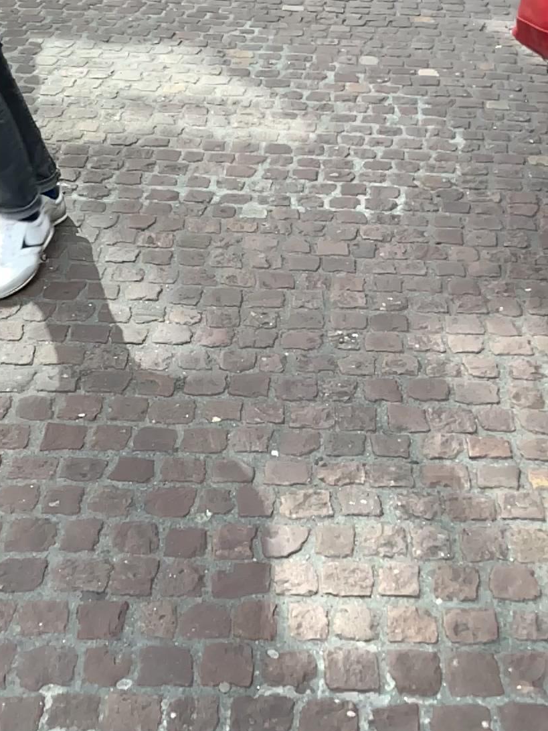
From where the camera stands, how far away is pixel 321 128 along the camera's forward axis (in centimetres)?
378

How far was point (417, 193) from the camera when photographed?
11.0 feet

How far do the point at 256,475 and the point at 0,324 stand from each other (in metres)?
0.87

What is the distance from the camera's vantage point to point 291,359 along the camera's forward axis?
2570 mm

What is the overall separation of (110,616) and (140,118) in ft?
7.72

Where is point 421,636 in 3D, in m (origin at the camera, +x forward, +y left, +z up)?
(1.86, -0.26, -0.47)

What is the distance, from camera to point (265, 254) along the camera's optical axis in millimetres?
3011

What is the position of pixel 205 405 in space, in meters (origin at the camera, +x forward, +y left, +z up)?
(2.41, 0.15, -0.09)

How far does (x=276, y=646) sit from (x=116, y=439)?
2.16 feet

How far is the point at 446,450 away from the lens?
7.50 ft

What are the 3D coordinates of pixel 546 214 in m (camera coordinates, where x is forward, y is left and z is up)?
(3.25, -0.84, 0.46)

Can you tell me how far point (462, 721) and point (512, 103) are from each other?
2.84 meters

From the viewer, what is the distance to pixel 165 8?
195 inches

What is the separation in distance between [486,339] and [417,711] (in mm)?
1154

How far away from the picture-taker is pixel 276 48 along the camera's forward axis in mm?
4486

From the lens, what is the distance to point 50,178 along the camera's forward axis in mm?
3000

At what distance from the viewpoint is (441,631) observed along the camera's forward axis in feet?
6.13
